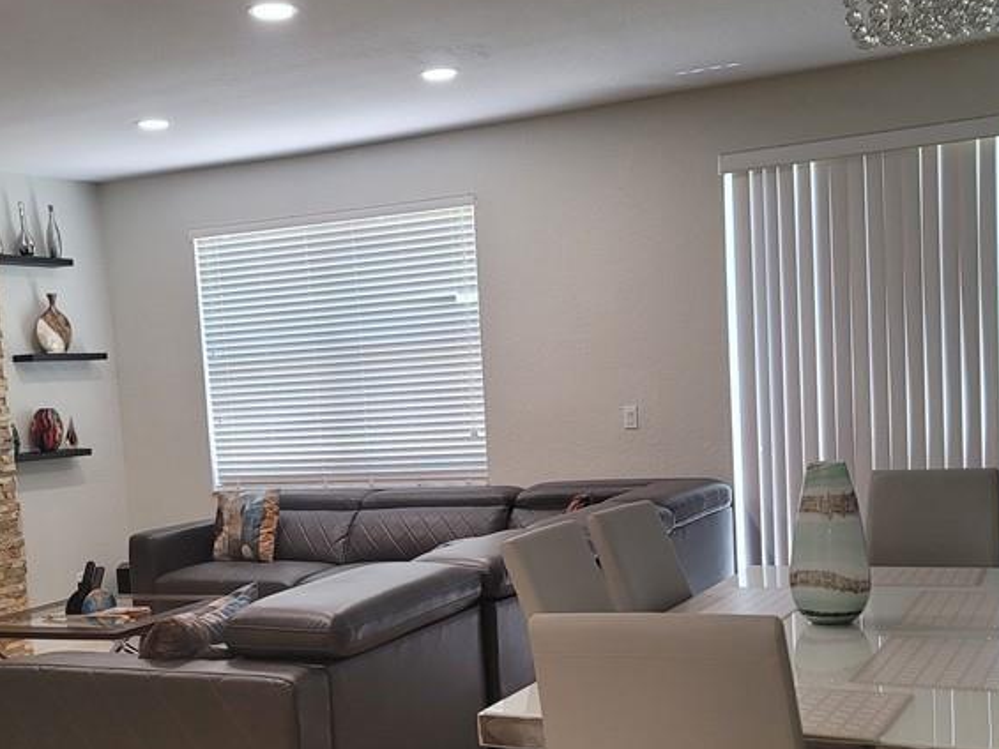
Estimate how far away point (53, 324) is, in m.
7.400
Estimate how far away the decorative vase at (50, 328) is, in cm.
746.5
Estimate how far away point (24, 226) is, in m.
7.191
